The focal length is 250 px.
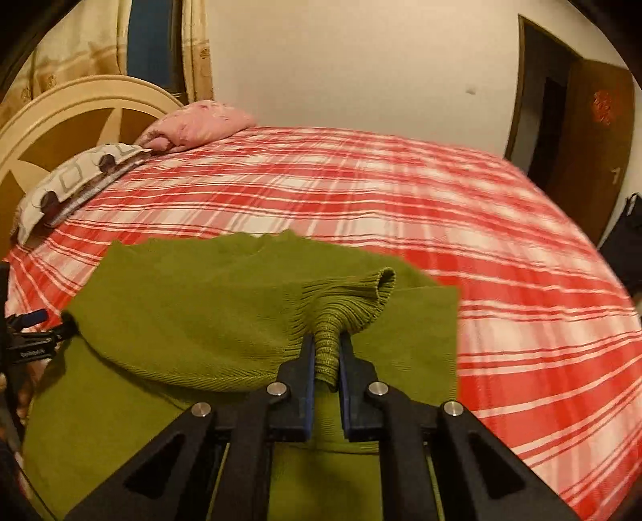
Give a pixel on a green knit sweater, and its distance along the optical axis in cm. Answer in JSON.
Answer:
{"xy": [169, 320], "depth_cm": 18.9}

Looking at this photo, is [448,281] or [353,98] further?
[353,98]

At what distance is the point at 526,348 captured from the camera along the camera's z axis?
18.4cm

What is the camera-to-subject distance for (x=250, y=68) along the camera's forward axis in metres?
1.236

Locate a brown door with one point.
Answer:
(593, 132)

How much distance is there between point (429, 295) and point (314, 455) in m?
0.165

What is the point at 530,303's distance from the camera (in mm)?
229

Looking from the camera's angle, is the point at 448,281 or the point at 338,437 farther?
the point at 448,281

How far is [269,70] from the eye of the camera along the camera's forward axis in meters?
1.287

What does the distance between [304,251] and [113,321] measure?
22.7 cm

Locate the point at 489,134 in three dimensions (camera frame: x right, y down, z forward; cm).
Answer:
(138.1, -116.7, 145.1)

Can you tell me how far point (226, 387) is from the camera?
0.459 feet

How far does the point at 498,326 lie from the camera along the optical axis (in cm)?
20.8

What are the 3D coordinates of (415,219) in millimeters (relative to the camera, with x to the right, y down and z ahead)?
(140, -85, 351)

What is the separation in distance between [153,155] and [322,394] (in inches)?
43.94

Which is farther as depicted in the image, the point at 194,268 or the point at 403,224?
the point at 403,224

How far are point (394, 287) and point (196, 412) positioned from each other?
0.197 meters

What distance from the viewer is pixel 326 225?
34.3cm

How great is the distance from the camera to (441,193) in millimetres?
446
